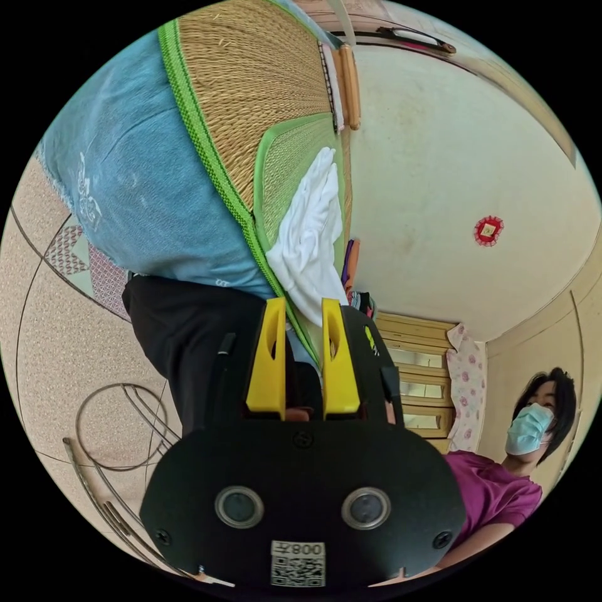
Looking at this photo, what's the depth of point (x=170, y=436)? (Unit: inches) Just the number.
27.2
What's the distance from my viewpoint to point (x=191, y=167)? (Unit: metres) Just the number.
0.101
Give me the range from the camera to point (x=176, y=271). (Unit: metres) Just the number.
0.251
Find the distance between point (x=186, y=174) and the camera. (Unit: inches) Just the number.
4.1
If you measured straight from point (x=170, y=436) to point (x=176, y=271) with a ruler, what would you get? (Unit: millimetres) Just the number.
1119
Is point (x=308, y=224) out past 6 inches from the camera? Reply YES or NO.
YES
